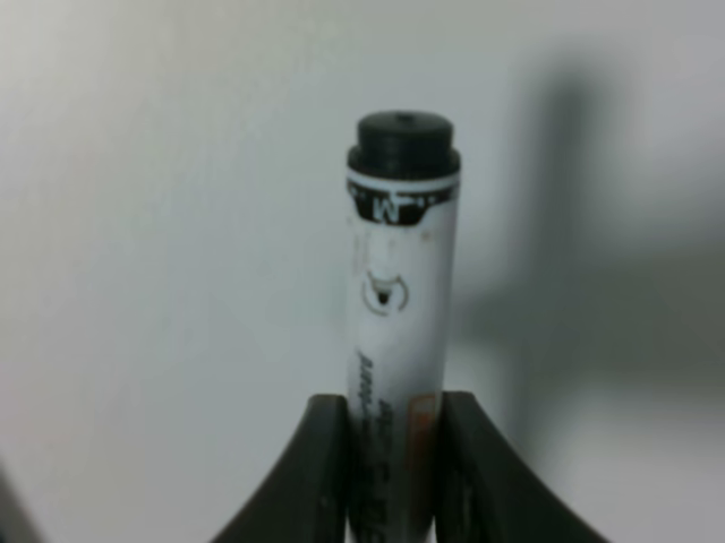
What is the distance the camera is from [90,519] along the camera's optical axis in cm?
19.4

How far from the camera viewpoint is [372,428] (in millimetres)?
101

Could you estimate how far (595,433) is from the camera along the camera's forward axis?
0.177 metres

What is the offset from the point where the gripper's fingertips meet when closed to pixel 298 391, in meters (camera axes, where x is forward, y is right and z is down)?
(0.055, -0.020, -0.001)

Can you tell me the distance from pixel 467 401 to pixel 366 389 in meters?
0.023

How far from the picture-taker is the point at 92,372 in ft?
0.572

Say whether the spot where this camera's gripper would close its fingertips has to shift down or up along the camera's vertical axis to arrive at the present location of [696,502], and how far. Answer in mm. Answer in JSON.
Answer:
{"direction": "down", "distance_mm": 30}

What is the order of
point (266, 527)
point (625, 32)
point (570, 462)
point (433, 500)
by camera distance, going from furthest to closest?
1. point (570, 462)
2. point (625, 32)
3. point (433, 500)
4. point (266, 527)

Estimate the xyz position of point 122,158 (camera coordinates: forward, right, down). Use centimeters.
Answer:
(15.2, -5.2, -2.6)

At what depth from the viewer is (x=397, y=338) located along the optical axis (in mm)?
94

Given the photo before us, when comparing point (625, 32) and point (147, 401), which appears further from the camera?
point (147, 401)

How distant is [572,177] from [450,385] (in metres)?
0.059

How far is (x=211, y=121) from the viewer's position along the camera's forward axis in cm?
14.8

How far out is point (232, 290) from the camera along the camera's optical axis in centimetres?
16.4

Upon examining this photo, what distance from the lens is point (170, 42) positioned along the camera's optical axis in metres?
0.142

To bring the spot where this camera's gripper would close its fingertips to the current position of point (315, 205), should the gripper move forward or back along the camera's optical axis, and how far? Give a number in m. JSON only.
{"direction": "forward", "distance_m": 0.035}

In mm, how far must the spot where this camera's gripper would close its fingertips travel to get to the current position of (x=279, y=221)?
61

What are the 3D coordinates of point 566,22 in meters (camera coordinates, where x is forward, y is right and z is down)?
(0.139, 0.042, -0.051)

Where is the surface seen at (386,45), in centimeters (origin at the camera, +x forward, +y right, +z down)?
(14.1, 0.6, -4.7)

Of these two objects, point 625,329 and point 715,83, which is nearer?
point 715,83

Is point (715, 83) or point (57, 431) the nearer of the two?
point (715, 83)

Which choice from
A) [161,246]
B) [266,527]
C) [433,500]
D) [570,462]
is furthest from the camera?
[570,462]

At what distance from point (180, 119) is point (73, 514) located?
0.118m

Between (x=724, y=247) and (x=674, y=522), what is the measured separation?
3.15 inches

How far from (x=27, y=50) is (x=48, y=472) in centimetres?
11.1

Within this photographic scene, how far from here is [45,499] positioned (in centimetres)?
19.1
